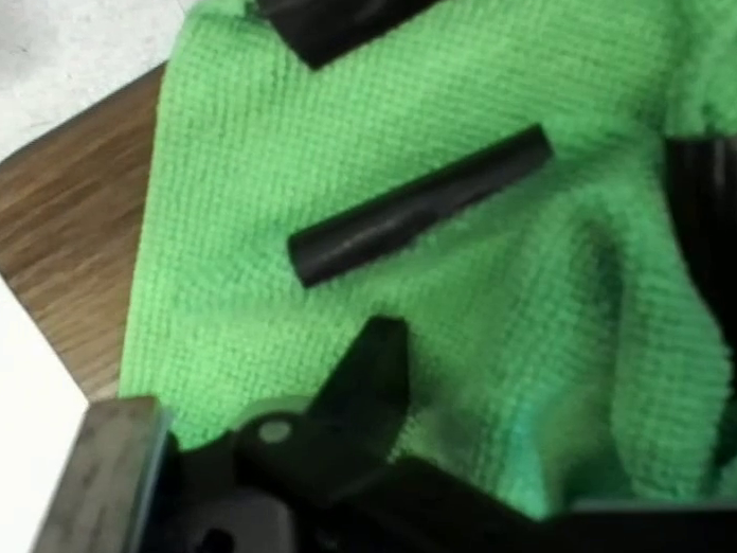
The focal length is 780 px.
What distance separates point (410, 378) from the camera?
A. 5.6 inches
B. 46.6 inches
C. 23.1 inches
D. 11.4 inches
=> A
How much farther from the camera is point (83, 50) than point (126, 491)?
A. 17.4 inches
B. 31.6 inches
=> B
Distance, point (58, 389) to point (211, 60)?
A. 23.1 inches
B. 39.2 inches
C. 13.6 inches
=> B
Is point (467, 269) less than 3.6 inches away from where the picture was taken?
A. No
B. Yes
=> A
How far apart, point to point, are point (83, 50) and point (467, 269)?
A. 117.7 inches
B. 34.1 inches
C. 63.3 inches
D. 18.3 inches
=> B
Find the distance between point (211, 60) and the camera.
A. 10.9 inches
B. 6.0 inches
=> B
